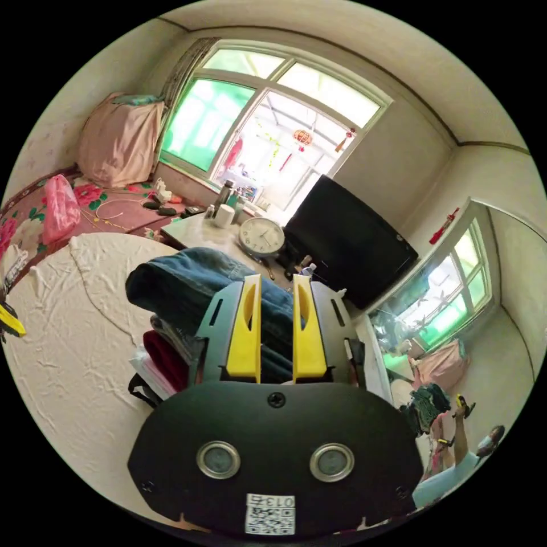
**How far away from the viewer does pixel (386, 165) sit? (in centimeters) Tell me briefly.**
Close to 84.7 centimetres.

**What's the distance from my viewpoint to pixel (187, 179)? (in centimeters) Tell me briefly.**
Close to 130.0 centimetres.

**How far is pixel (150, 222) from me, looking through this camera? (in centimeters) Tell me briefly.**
Close to 97.6 centimetres.

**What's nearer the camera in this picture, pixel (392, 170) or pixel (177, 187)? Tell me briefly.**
Going with pixel (392, 170).

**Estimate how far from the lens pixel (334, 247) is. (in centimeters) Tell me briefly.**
105.5 centimetres or so.

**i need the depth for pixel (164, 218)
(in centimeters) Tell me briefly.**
Looks like 109.0 centimetres.

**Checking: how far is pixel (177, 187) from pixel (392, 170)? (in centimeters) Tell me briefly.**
Approximately 197.4 centimetres.

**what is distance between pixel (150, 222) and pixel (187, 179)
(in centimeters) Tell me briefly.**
Close to 65.3 centimetres.

